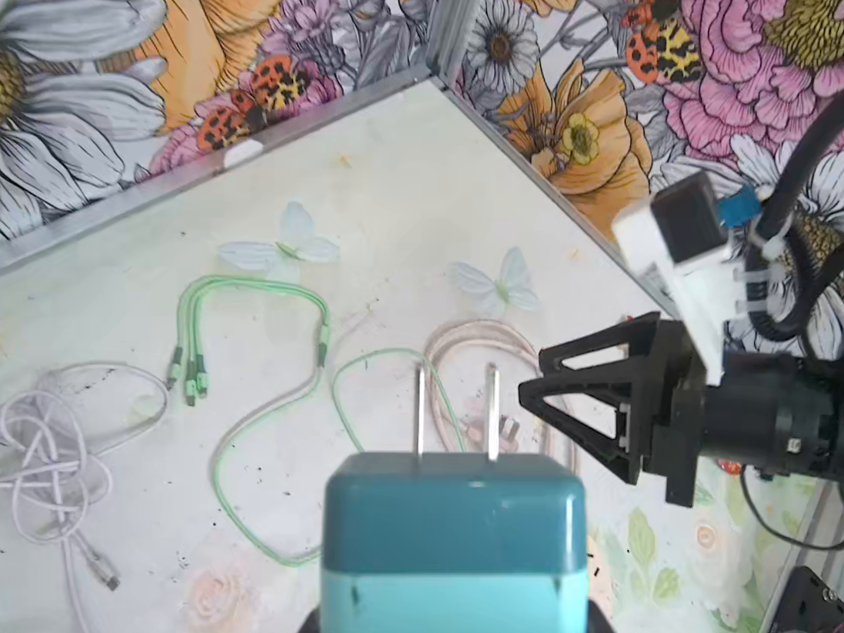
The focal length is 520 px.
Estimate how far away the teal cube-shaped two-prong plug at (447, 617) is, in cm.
7.7
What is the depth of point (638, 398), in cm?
26.5
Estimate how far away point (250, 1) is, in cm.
49.6
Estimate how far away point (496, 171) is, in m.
0.696
